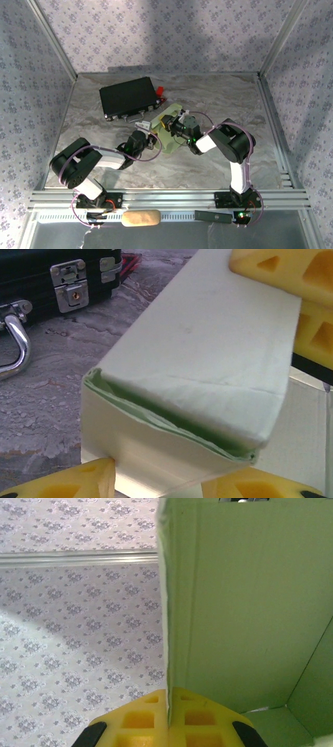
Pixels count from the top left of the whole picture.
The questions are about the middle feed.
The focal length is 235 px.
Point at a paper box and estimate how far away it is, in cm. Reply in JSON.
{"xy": [198, 357], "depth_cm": 5.6}
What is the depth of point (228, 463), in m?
0.053
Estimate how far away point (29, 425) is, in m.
0.148
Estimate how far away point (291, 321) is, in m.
0.063
